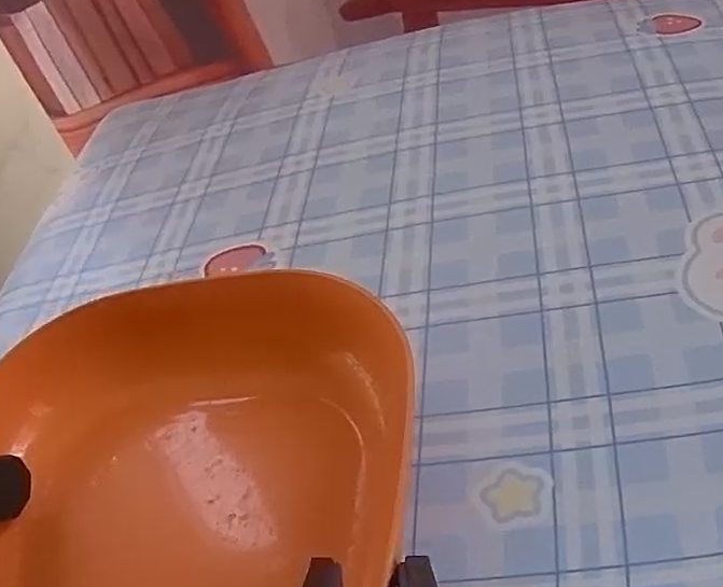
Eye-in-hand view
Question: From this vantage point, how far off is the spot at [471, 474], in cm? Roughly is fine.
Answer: About 21 centimetres from the camera.

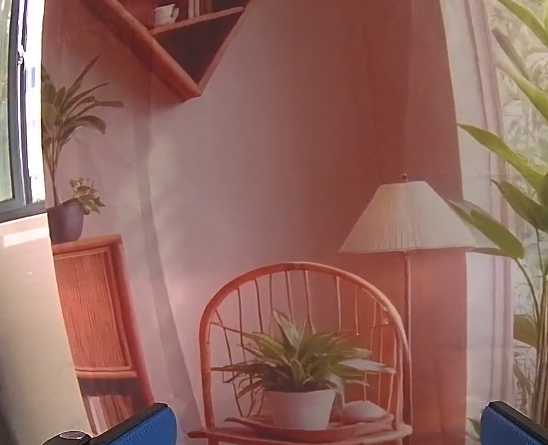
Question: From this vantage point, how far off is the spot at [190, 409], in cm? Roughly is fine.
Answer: About 94 centimetres from the camera.

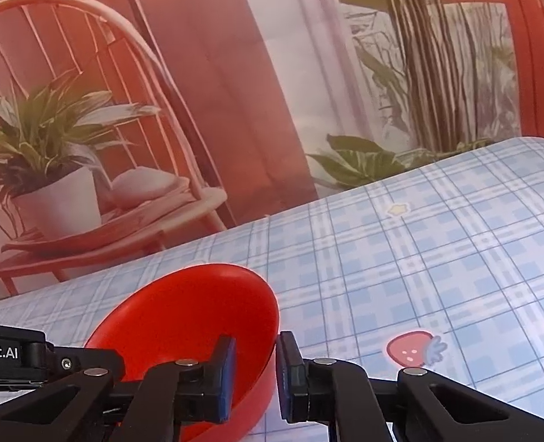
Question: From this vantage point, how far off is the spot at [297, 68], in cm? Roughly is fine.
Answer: About 45 centimetres from the camera.

